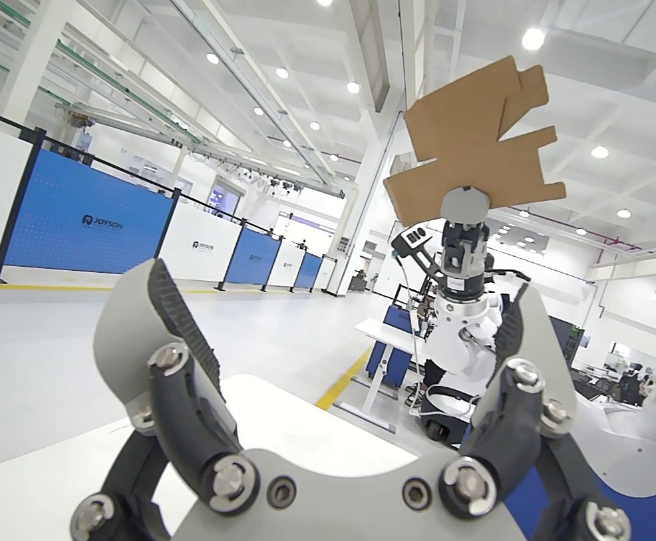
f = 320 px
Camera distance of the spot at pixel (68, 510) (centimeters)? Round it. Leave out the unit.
32
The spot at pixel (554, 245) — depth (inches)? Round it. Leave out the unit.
257
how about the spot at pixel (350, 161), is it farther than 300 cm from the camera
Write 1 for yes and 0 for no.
1
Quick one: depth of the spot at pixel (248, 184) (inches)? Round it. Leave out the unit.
255
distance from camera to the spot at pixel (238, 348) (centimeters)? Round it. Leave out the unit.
288
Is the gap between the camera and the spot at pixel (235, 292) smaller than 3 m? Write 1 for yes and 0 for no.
0
